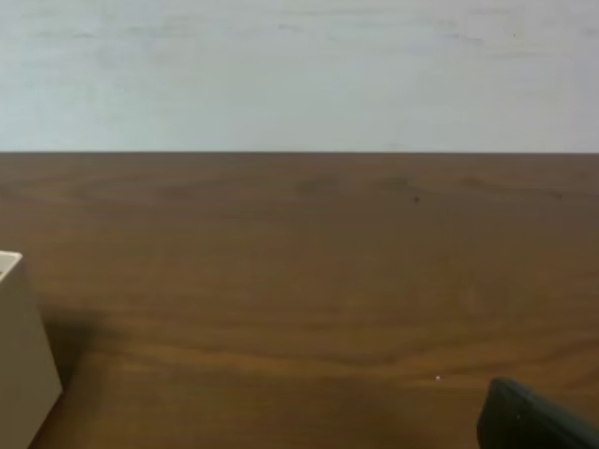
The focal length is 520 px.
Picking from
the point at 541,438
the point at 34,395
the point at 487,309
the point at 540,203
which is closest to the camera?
the point at 541,438

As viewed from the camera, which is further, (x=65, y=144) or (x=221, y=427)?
(x=65, y=144)

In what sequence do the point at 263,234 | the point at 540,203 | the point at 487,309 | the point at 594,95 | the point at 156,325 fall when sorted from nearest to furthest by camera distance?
1. the point at 156,325
2. the point at 487,309
3. the point at 263,234
4. the point at 540,203
5. the point at 594,95

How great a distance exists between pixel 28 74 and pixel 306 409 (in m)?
0.488

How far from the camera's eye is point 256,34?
54.2 cm

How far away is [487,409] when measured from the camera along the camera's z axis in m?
0.100

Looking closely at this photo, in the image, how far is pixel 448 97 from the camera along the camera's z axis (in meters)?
0.583

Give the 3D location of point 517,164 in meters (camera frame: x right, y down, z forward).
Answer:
(0.228, -0.063, 0.593)

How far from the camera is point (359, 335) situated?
1.170ft

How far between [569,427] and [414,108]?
0.538m

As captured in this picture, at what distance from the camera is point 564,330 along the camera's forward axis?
1.213ft

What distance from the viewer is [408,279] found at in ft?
1.351

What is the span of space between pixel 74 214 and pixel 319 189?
243mm

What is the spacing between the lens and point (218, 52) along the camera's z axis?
549 mm

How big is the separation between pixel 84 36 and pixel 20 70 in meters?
0.091

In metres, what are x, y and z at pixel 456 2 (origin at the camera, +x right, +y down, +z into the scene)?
(0.151, -0.217, 0.536)

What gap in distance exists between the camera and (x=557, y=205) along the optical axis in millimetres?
518

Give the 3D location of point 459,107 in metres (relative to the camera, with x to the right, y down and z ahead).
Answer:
(0.168, -0.126, 0.589)

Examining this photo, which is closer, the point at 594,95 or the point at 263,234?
the point at 263,234

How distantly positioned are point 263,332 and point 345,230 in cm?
14.7

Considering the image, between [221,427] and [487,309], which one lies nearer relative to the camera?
[221,427]

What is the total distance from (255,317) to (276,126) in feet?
0.940

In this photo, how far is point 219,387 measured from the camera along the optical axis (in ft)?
1.025
